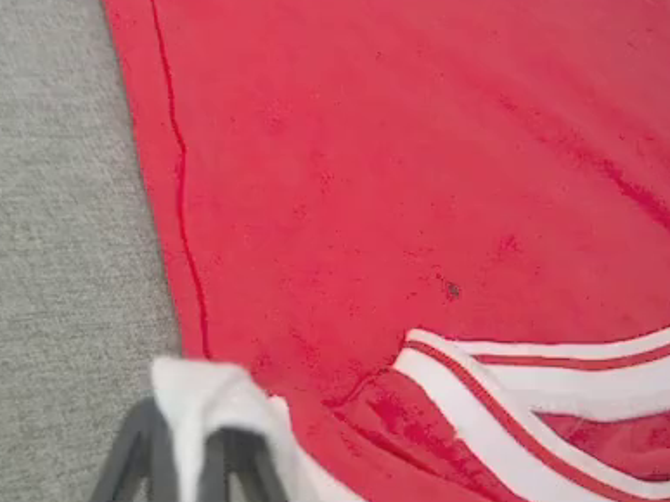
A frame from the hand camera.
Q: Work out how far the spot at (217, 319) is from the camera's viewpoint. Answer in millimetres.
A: 199 millimetres.
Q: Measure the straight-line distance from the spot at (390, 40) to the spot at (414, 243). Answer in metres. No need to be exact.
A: 0.10 metres.
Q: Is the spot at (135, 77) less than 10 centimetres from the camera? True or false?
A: False.
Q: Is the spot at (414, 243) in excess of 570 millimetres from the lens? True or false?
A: False.
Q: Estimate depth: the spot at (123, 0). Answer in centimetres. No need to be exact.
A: 25 centimetres.
